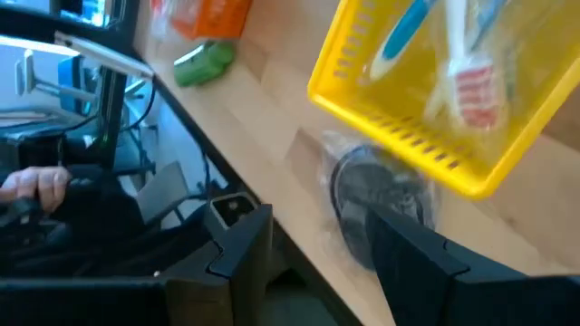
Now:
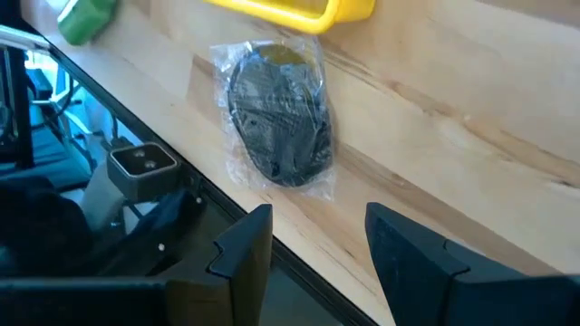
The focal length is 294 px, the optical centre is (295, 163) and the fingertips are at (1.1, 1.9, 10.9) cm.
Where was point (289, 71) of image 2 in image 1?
[404, 182]
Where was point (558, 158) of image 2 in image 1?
out of view
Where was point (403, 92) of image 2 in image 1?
[518, 229]
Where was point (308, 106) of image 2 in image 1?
[417, 217]
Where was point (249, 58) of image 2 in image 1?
[361, 153]
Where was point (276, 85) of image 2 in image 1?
[387, 187]
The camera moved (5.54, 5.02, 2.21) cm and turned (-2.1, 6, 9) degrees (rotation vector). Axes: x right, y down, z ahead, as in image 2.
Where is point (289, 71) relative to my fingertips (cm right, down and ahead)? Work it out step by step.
Same point in image 1: (404, 182)
Lens distortion: small
Without the rotation = (404, 182) rotated by (2.1, -6, -9) degrees = (371, 156)
Disparity in y = 156 - 71 = 85 px
Pixels from centre = 156 - 163 = -7 px
Depth = (focal length × move down - pixels from centre × move ahead) / disparity = (294 × 5.02 - (-7) × 2.21) / 85 = (1475.88 - (-15.47)) / 85 = 1491.35 / 85 = 17.5 cm
Right of the camera = (x - centre x) × depth / focal length = (289 - 295) × 17.5 / 294 = -0.4 cm
Down from the camera = (y - centre y) × depth / focal length = (71 - 163) × 17.5 / 294 = -5.5 cm
Offset = (right, down, depth) - fingertips = (-0.4, -5.5, 17.5) - (1.1, 1.9, 10.9) = (-1.5, -7.4, 6.6) cm
Between the fingers? no
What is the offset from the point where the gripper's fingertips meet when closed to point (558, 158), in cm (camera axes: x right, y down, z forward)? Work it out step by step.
Same point in image 1: out of view, so can't triangulate
Depth ≈ 12.2 cm
Right of the camera ≈ 11.1 cm
Down from the camera ≈ -0.2 cm
Offset = (right, down, depth) - fingertips = (11.1, -0.2, 12.2) - (1.1, 1.9, 10.9) = (10.0, -2.1, 1.3) cm
Between the fingers? no
